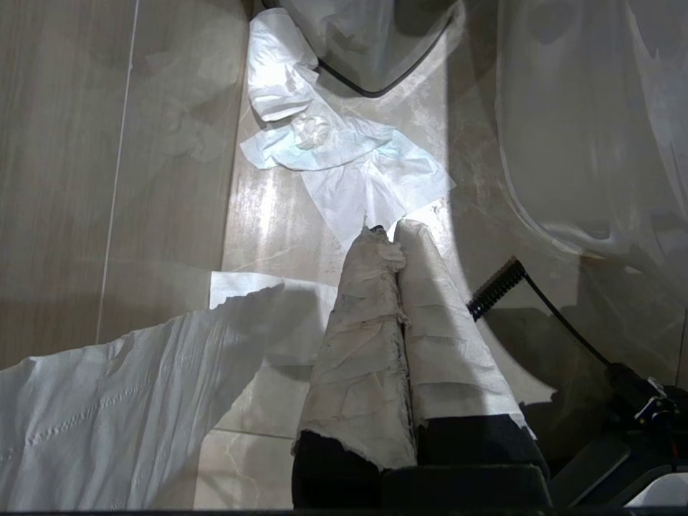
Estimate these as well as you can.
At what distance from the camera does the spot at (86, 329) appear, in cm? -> 31.8 centimeters
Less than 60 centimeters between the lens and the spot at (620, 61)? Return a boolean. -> True
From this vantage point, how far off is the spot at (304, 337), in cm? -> 60.5 centimeters
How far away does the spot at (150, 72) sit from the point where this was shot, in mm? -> 361 millimeters
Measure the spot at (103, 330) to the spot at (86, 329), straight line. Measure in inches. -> 0.9 inches
